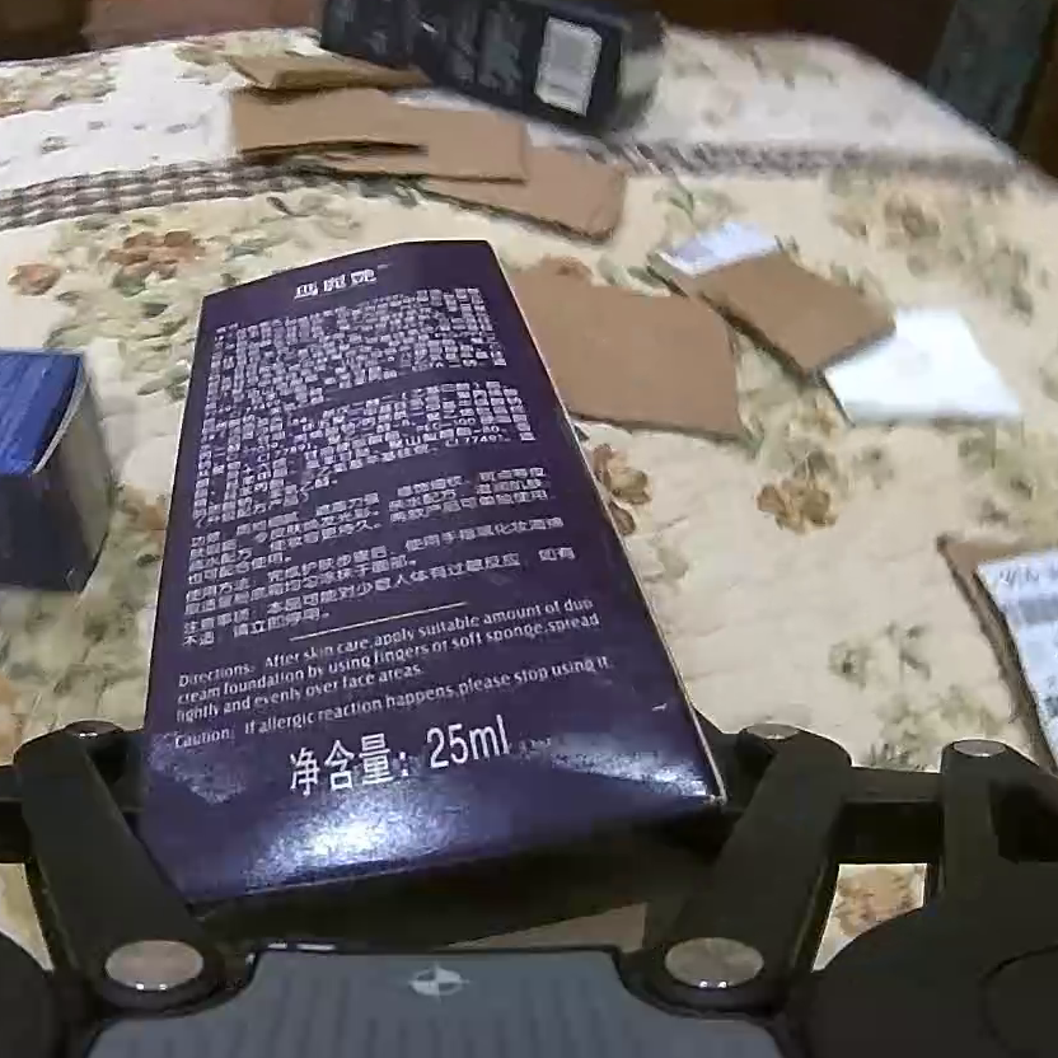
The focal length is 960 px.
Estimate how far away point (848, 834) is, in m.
0.08
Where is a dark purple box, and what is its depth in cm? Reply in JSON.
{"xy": [411, 659], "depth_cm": 9.7}
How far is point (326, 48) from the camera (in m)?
0.38
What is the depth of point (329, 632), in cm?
10.1
